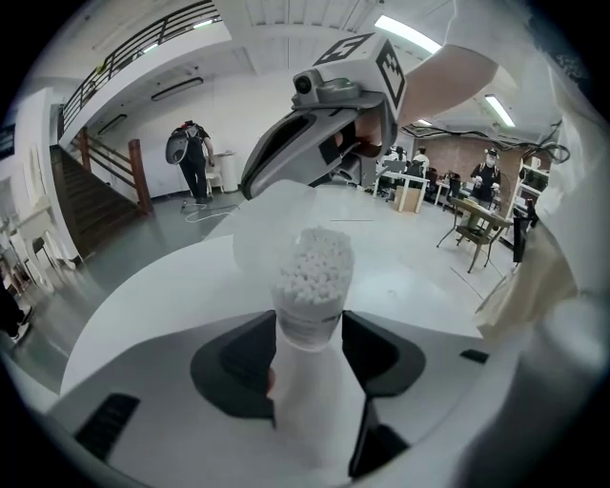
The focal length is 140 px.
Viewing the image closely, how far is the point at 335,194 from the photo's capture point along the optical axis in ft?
11.511

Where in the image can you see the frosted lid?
(274, 224)

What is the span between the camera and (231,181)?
2518 mm

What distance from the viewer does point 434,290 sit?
0.510 ft

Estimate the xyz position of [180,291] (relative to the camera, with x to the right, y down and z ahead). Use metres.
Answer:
(-0.164, 0.062, 0.146)

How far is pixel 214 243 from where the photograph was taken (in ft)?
0.779

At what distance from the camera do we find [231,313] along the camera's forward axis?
0.441 feet

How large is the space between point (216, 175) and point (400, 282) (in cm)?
321.5

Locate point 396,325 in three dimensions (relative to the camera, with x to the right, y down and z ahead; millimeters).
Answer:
(48, 44, 64)

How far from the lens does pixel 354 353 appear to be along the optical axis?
0.243 ft

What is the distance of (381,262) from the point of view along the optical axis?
20.3 cm

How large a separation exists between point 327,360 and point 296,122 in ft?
0.709

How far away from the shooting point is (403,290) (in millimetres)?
159

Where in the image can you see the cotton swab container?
(310, 315)

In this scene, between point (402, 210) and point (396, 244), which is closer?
point (396, 244)

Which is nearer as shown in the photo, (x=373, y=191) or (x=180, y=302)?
(x=180, y=302)

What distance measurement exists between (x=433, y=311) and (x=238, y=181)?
3503 mm

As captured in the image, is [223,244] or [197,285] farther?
[223,244]

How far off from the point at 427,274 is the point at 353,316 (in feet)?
5.486
